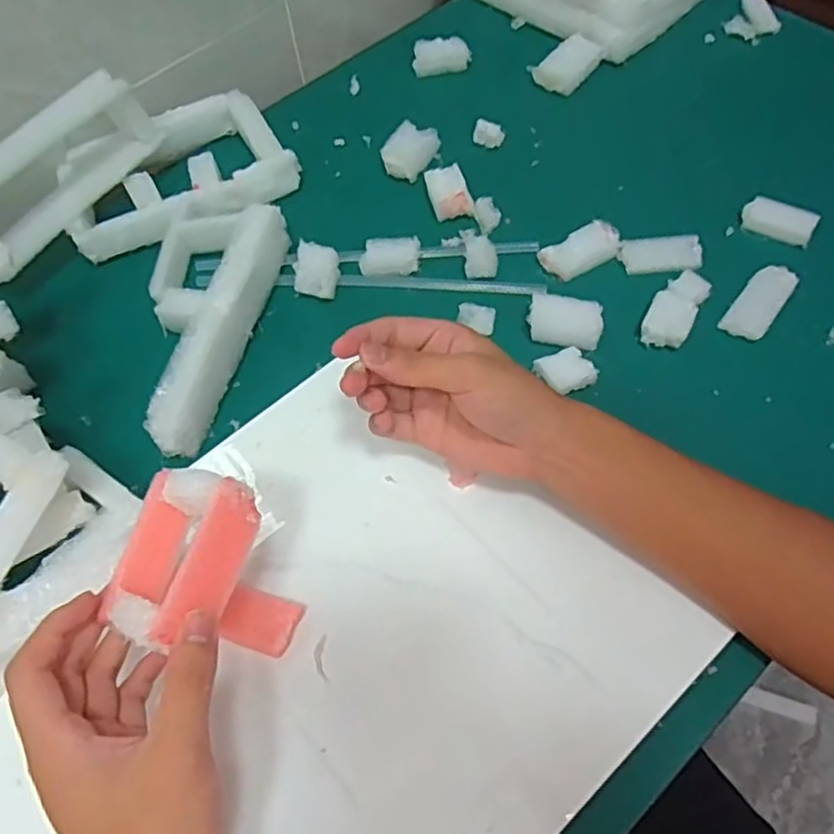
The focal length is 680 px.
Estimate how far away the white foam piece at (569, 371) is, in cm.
46.8
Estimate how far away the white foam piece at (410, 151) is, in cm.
58.7
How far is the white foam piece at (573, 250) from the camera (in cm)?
52.4
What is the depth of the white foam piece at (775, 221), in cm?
52.5
